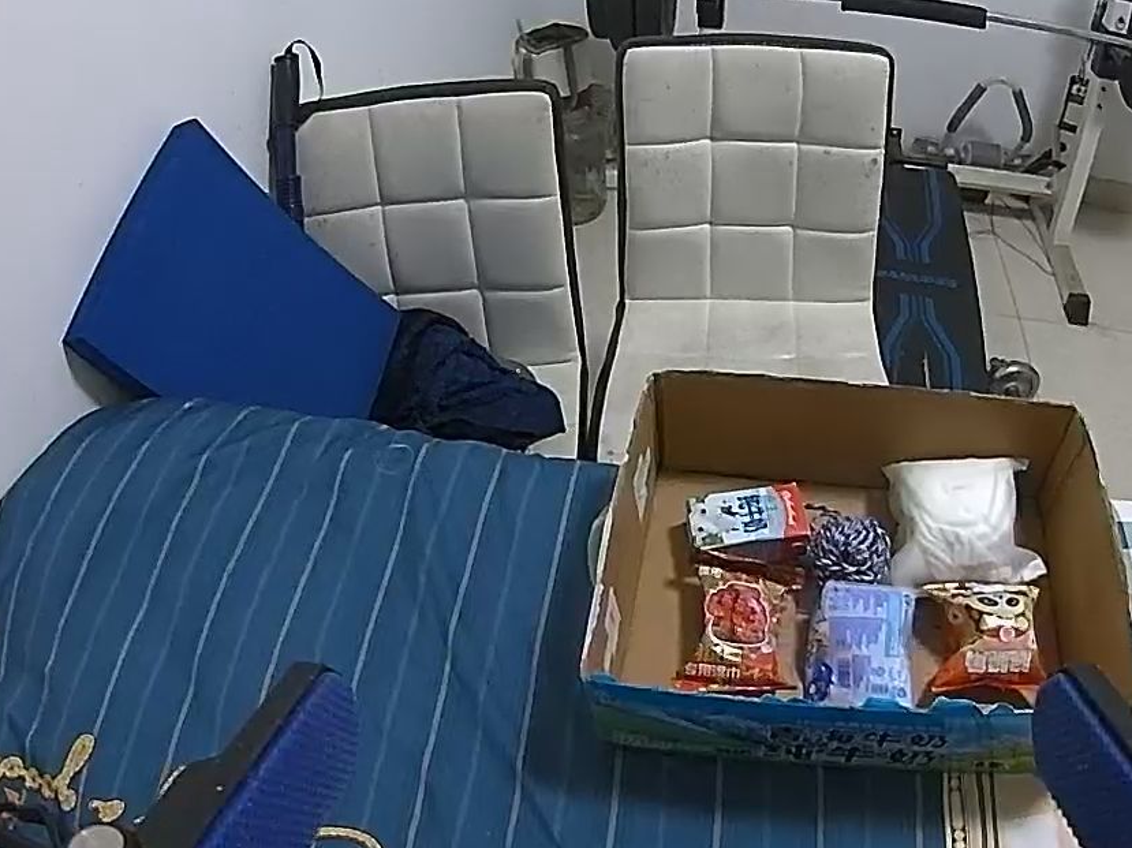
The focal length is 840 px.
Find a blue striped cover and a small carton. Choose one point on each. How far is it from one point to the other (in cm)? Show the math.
Blue striped cover: at (358, 589), depth ≈ 59.0 cm
Small carton: at (747, 514), depth ≈ 60.6 cm
Gap in the image plane ≈ 29.7 cm
Depth gap = 60.6 − 59.0 = 1.6 cm
Straight-line distance = √(gap in the image plane² + depth gap²) = √(29.7² + 1.6²) = 29.7 cm
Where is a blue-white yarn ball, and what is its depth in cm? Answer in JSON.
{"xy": [850, 550], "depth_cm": 57.0}
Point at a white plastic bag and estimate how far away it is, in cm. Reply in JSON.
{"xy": [952, 514], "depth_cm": 57.7}
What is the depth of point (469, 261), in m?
1.10
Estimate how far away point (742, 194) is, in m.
1.20
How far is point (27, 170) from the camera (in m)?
0.56
